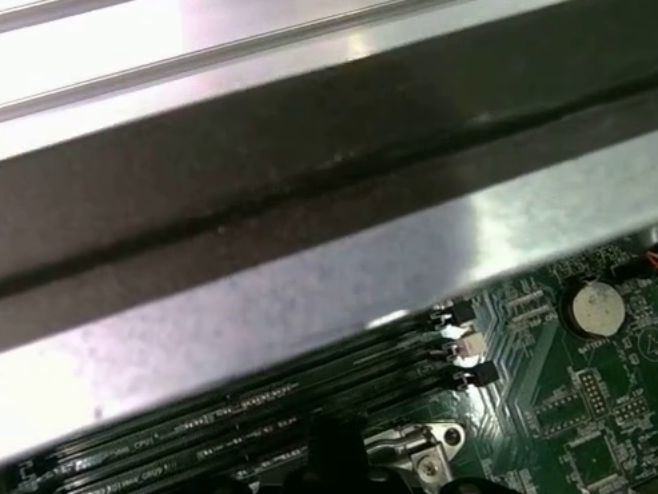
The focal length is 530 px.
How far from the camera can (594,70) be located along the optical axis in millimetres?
40

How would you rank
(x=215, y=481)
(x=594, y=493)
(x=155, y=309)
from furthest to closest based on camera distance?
(x=594, y=493)
(x=215, y=481)
(x=155, y=309)

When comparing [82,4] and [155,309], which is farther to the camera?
[82,4]

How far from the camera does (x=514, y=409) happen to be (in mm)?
191

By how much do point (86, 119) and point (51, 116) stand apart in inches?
0.54

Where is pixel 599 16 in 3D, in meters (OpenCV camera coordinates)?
(0.021, -0.018, 0.041)

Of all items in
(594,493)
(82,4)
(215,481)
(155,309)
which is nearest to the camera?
(155,309)

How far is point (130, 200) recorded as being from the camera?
34 millimetres

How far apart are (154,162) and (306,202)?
0.035 feet

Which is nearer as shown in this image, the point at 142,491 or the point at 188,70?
the point at 142,491

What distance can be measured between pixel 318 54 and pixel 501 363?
14.3 centimetres

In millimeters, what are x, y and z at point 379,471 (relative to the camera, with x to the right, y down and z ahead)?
(11, 47, 113)

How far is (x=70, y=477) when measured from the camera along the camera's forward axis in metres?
0.165

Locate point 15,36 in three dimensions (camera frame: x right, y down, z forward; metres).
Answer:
(-0.128, -0.086, 0.206)

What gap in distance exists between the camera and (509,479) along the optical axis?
187 mm

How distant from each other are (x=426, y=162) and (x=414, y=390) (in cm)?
15.8

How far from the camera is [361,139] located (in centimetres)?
3.7

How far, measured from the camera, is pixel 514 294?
0.198 m

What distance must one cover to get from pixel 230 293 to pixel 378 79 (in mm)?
18

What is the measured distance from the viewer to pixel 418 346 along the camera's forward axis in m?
0.187

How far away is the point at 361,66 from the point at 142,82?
0.197 metres

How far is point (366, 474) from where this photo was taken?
0.366 ft

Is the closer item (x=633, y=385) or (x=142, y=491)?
(x=142, y=491)
